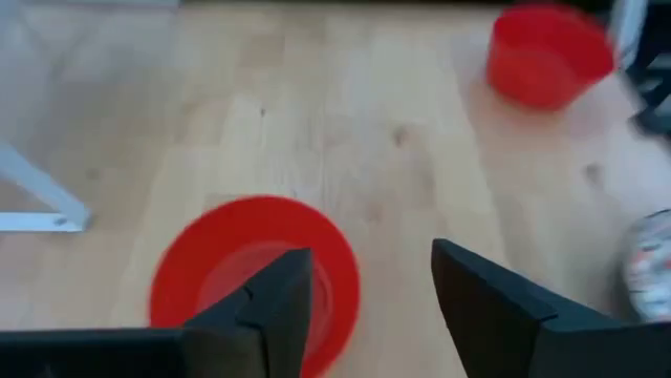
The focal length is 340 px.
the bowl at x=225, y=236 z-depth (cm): 23.5
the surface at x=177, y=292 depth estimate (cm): 21.3
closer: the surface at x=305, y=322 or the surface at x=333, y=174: surface at x=305, y=322
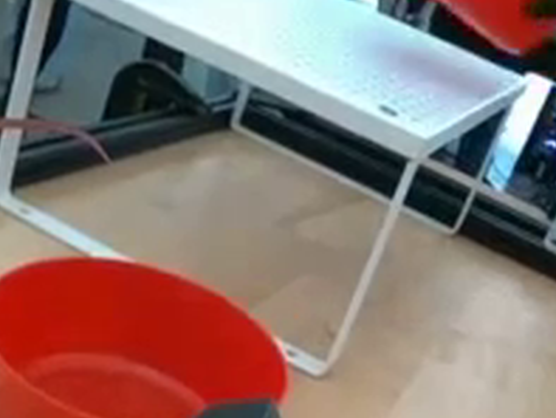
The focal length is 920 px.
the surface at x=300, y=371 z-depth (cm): 46.2
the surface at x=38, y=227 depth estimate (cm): 50.5
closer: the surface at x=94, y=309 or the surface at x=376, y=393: surface at x=94, y=309
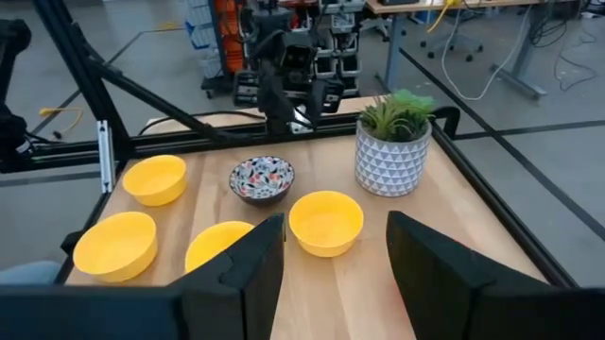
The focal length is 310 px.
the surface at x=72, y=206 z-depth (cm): 183.8
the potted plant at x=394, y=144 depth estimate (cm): 50.2
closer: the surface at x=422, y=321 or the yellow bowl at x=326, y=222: surface at x=422, y=321
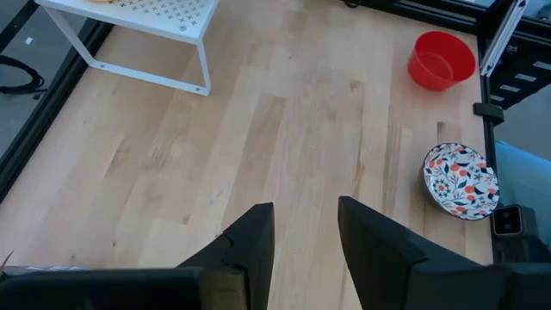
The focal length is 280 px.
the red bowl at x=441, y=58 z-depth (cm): 56.3
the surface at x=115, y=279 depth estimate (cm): 3.6
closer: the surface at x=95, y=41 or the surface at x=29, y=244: surface at x=29, y=244
